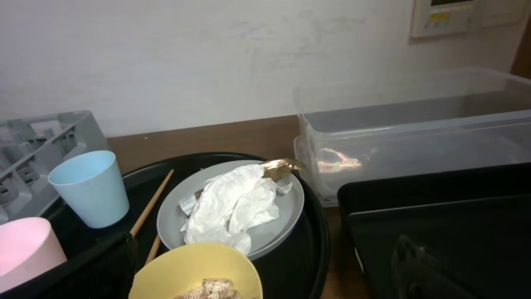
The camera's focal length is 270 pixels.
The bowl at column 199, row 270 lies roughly 19.3 centimeters from the fingertips.
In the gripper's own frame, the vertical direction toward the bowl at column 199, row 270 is down.
